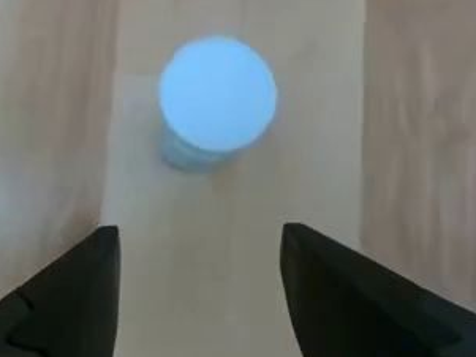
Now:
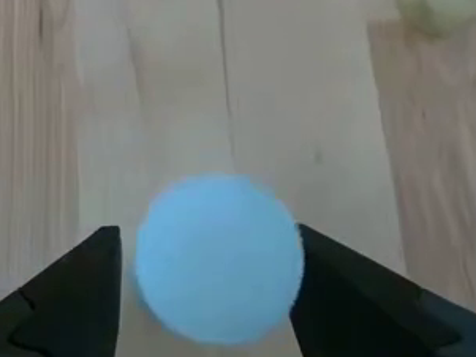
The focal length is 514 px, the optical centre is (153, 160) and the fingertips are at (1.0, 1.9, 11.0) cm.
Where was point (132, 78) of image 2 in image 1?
out of view
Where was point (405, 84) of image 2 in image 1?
[389, 2]
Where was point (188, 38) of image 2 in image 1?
out of view
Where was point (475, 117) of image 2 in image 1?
[437, 38]
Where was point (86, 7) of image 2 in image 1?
out of view
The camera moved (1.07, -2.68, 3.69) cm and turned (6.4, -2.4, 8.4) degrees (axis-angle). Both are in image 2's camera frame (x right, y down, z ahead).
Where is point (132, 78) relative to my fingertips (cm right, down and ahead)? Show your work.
In image 1: out of view, so can't triangulate
Estimated depth: about 15.1 cm
Right of the camera = (x - centre x) * depth / focal length = (132 - 153) * 15.1 / 514 = -0.6 cm
Down from the camera = (y - centre y) * depth / focal length = (78 - 160) * 15.1 / 514 = -2.4 cm
From the fingertips = (right, down, depth) - fingertips = (-0.6, -2.4, 15.1) - (1.0, 1.9, 11.0) = (-1.6, -4.3, 4.1) cm
If I closed now, would that point be between the fingertips? no
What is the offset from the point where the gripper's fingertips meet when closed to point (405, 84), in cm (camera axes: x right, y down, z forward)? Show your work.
In image 1: (389, 2)
Lens distortion: small
Corrected for the turn = (389, 2) rotated by (-6.4, 2.4, -8.4) degrees = (386, 27)
Disparity in y = 27 - 84 = -57 px
Pixels from centre = 27 - 160 = -133 px
Depth = (focal length * move down - pixels from centre * move ahead) / disparity = (514 * (-2.68) - (-133) * 3.69) / (-57) = (-1377.52 - (-490.77)) / (-57) = -886.75 / (-57) = 15.6 cm
Right of the camera = (x - centre x) * depth / focal length = (405 - 153) * 15.6 / 514 = 7.6 cm
Down from the camera = (y - centre y) * depth / focal length = (84 - 160) * 15.6 / 514 = -2.3 cm
From the fingertips = (right, down, depth) - fingertips = (7.6, -2.3, 15.6) - (1.0, 1.9, 11.0) = (6.6, -4.2, 4.6) cm
If I closed now, would that point be between the fingertips? no
